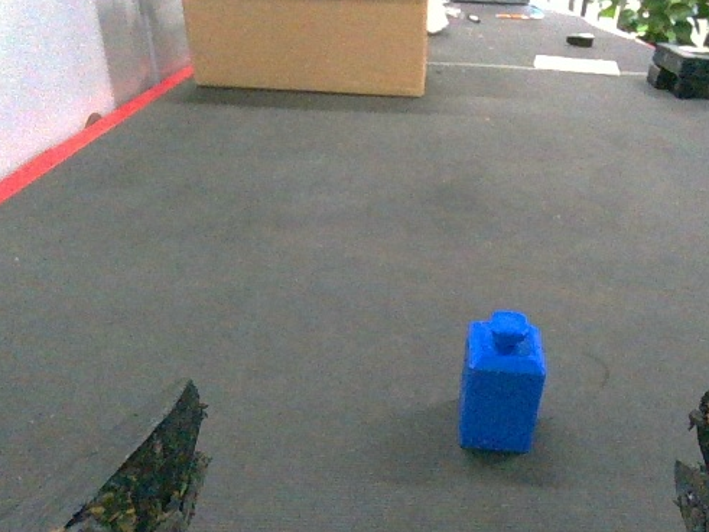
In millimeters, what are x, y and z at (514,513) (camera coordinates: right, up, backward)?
(93, -145, -329)

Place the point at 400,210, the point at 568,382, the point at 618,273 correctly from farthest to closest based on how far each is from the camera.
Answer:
the point at 400,210 → the point at 618,273 → the point at 568,382

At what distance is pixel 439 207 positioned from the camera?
0.703 m

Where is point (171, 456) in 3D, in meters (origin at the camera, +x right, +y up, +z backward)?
(-0.027, -0.029, -0.089)

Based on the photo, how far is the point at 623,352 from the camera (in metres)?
0.451

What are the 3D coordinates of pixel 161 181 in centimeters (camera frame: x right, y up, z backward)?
(-24.8, 10.9, -78.1)

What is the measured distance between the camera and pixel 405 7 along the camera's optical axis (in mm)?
1073

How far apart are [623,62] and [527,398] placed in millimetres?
1512

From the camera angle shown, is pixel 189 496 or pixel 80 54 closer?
pixel 189 496

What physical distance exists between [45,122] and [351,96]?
536 mm

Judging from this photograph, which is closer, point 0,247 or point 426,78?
point 0,247

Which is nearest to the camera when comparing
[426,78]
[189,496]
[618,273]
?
[189,496]

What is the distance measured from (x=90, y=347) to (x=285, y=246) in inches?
8.43

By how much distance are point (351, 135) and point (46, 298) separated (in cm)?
54.7

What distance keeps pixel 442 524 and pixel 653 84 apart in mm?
1310

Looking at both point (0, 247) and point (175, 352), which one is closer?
point (175, 352)

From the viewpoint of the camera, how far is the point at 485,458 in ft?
1.192

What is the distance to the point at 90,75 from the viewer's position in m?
0.990

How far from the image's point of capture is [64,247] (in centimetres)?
62.3

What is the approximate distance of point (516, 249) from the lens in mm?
609

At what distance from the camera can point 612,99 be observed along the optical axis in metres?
1.188

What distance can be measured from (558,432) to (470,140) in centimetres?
63.3

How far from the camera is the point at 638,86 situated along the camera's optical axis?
4.280 feet
